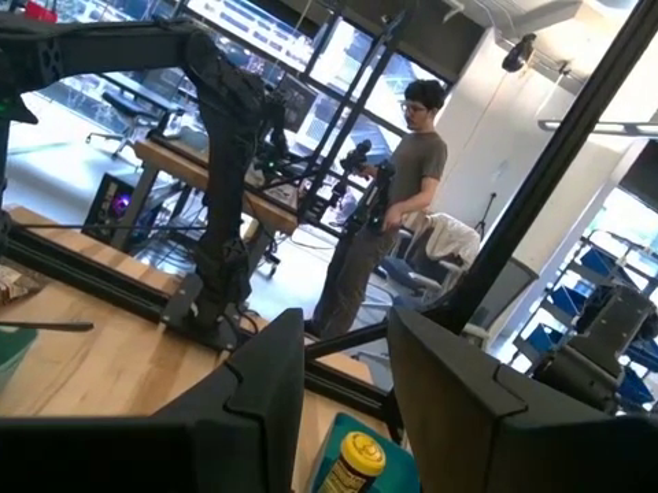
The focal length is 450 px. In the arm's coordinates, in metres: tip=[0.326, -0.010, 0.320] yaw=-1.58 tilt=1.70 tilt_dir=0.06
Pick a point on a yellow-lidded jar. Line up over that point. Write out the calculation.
Yellow-lidded jar: at (359, 464)
Where the gripper would land: below the image
Offset right in the image ≈ 0.155 m
Offset up in the image ≈ 0.295 m
Image right, in the arm's axes = (cos(yaw), sin(yaw)) = (cos(-1.58), sin(-1.58)) = (-0.009, -1.000)
Image up, in the arm's axes = (-sin(yaw), cos(yaw)) = (1.000, -0.009)
Move = offset right · image right + offset up · image up = 0.155 · (-0.009, -1.000) + 0.295 · (1.000, -0.009) = (0.294, -0.158) m
Target = tip + move = (0.326, -0.010) + (0.294, -0.158) = (0.620, -0.168) m
Length of the move = √(0.294² + (-0.158)²) = 0.334 m
Lined up before the move (within 0.02 m)? 0.334 ≥ 0.02, so no
